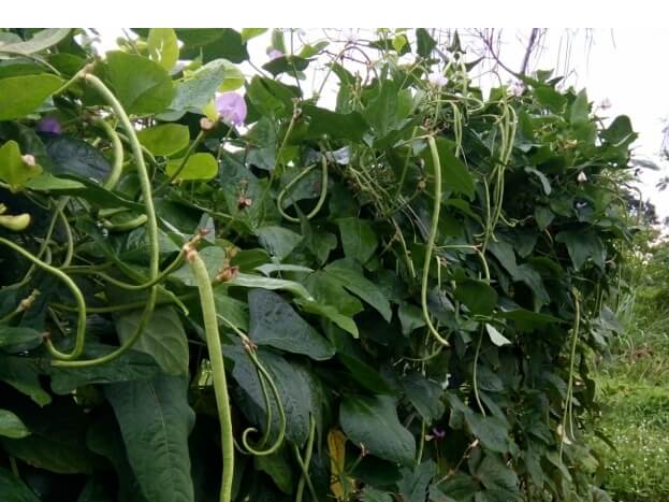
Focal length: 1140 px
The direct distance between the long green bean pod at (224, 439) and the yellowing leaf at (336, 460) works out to 49.2 centimeters.
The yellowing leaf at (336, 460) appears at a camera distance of 137.9 centimeters.
